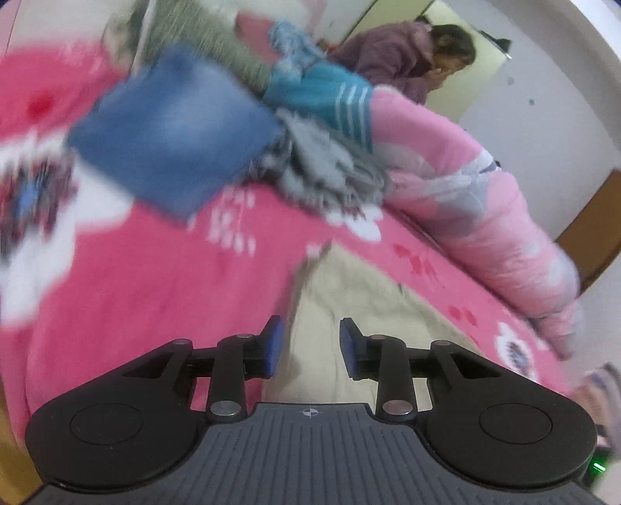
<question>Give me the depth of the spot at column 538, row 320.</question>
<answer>83.6cm</answer>
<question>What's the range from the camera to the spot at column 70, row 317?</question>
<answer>13.9cm</answer>
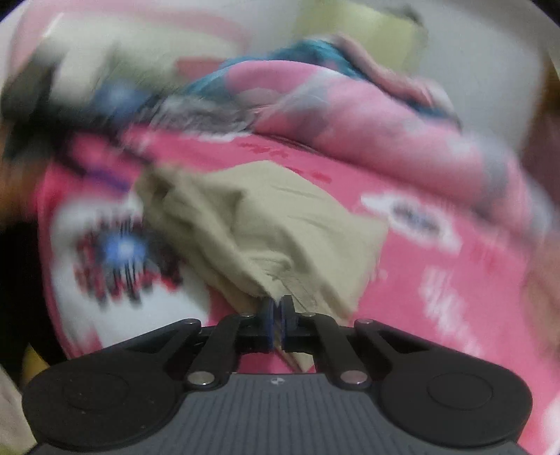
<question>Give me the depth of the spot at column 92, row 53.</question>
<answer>65.1cm</answer>
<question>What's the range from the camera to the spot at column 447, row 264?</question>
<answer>36.6cm</answer>
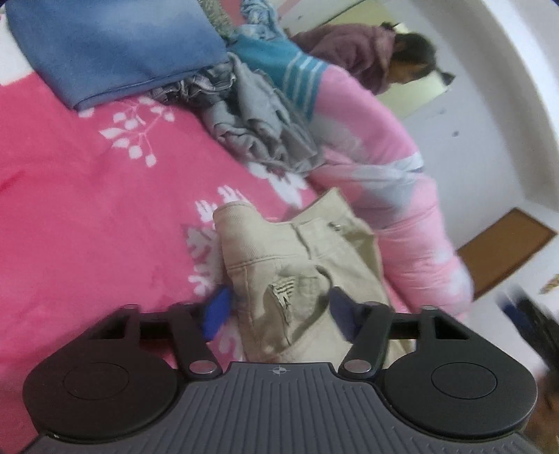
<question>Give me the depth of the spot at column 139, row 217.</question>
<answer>14.2cm</answer>
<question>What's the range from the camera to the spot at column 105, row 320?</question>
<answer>7.7cm</answer>
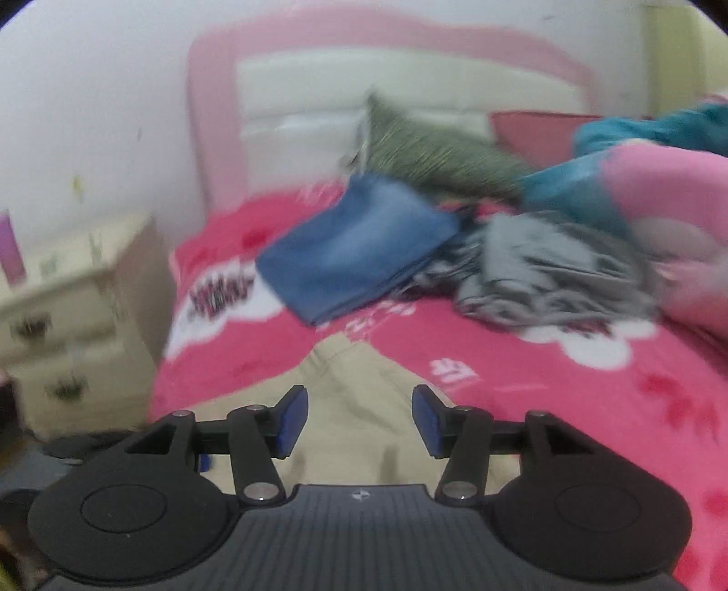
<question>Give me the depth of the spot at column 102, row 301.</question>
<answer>52.0cm</answer>
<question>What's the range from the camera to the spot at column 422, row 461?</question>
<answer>20.0cm</answer>
